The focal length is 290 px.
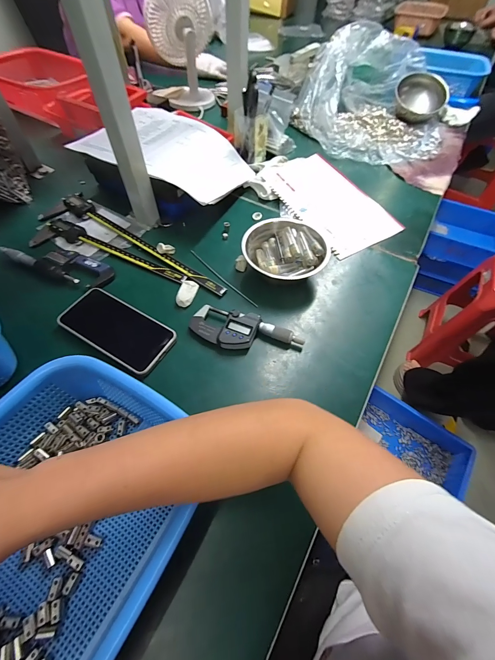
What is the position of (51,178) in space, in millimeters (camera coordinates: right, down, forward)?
(-421, -324, 612)

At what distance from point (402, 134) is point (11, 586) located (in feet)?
3.585

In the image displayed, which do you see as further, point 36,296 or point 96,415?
point 36,296

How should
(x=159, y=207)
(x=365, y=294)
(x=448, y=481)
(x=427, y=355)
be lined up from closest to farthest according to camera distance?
(x=365, y=294) → (x=159, y=207) → (x=448, y=481) → (x=427, y=355)

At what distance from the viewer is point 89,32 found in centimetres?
30.8

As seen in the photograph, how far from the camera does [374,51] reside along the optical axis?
0.758m

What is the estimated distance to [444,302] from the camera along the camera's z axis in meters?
1.263

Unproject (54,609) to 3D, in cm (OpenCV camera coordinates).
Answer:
(-16.1, 23.3, 23.8)

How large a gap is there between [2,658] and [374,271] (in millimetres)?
587

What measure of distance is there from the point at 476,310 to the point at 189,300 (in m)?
1.047

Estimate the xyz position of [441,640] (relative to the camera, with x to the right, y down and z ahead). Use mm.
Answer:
(75, 120, 110)

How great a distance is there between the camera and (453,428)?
1.130 meters

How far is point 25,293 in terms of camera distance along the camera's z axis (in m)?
0.423

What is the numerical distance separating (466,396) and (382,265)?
0.708 meters

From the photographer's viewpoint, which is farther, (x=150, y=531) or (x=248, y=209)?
(x=248, y=209)

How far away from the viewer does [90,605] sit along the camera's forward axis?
24.4 cm

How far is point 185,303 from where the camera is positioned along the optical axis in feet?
1.363

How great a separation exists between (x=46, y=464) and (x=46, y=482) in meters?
0.011

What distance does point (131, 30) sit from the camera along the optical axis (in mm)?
979

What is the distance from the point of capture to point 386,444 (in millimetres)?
1046

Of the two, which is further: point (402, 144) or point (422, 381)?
point (422, 381)

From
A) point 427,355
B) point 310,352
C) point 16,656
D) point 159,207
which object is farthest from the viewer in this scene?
point 427,355

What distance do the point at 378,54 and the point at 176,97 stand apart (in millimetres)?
564
